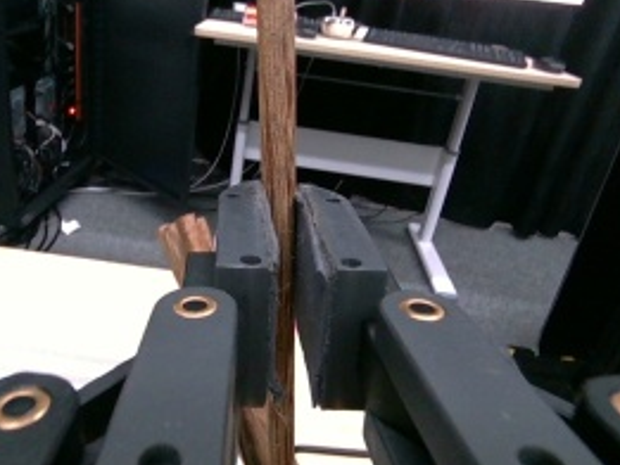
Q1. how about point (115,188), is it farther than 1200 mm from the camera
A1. yes

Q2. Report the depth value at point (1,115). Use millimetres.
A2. approximately 1339 mm

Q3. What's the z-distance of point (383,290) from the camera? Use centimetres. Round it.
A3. approximately 8 cm

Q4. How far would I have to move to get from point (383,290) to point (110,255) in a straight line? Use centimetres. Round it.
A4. approximately 165 cm

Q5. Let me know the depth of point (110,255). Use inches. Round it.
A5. approximately 63 in

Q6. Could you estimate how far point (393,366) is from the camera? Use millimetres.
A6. approximately 70 mm

